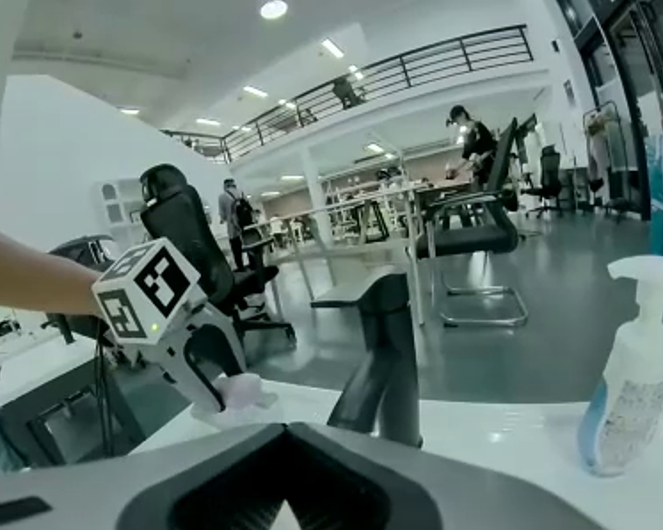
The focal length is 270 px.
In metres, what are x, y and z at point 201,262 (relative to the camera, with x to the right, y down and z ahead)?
(-0.665, -0.023, 1.275)

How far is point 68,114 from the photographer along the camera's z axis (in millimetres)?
2207

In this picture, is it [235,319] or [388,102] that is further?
[388,102]

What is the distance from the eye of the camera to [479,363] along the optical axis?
1.052m

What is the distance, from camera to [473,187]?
2.685 metres

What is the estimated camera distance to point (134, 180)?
10.122ft

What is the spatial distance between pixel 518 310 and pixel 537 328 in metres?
0.226

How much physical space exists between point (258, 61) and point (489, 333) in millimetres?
8025

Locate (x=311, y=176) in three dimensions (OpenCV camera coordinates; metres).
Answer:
(-0.423, -2.057, 6.135)

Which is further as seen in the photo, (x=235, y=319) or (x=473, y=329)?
(x=235, y=319)

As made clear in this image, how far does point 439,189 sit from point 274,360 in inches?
92.14

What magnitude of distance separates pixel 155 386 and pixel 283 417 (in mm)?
1450

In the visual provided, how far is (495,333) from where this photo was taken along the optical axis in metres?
1.242

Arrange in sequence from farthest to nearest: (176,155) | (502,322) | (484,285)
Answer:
(176,155) > (484,285) > (502,322)

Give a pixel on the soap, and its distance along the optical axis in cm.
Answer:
(239,395), 26.9 cm

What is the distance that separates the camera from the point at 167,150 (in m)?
3.789

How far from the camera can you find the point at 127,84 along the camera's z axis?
5.131 meters

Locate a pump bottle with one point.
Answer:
(630, 369)

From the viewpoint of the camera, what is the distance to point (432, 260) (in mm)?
1339
